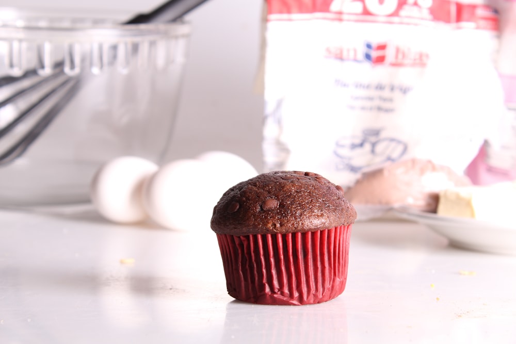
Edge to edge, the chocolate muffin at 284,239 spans 70 millimetres.
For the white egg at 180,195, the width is 48 millimetres.
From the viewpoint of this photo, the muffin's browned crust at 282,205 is 521 millimetres away.
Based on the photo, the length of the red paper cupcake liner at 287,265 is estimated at 61 millimetres.
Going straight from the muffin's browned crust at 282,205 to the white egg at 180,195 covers 184 millimetres.
